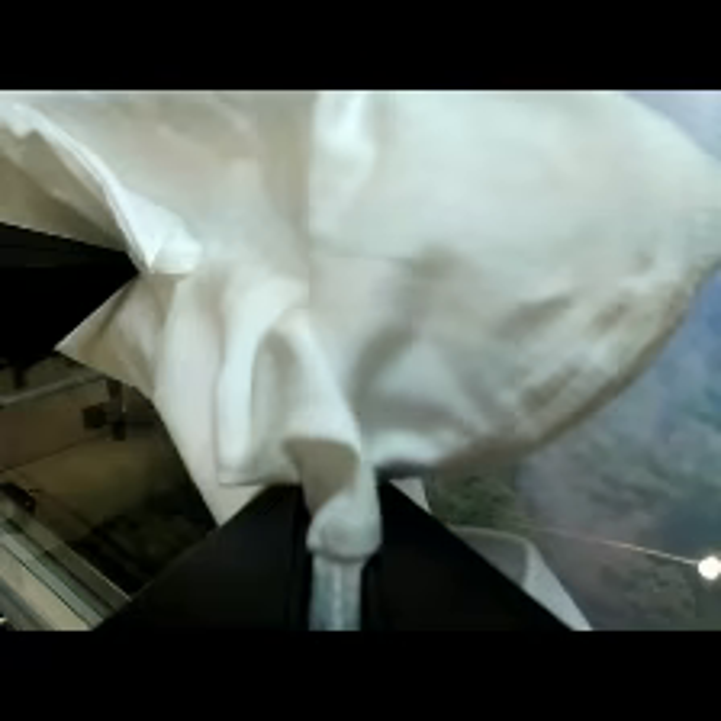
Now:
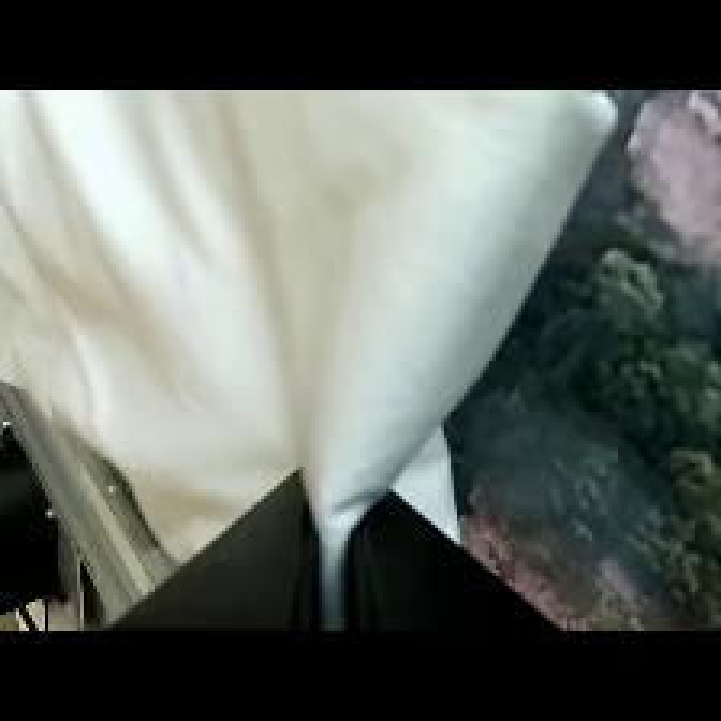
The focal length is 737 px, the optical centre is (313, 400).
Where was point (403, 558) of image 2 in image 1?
on the gripper
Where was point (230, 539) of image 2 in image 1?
on the gripper
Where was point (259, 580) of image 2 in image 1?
on the gripper
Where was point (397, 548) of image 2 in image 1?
on the gripper
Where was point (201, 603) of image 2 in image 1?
on the gripper
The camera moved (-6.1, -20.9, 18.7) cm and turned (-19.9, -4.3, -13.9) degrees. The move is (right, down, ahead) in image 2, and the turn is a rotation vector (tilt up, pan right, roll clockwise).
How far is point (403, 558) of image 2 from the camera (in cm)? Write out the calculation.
In image 1: it moves with the camera, so can't triangulate
Estimated depth ≈ 11.7 cm
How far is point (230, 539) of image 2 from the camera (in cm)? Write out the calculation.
In image 1: it moves with the camera, so can't triangulate
Estimated depth ≈ 12.4 cm
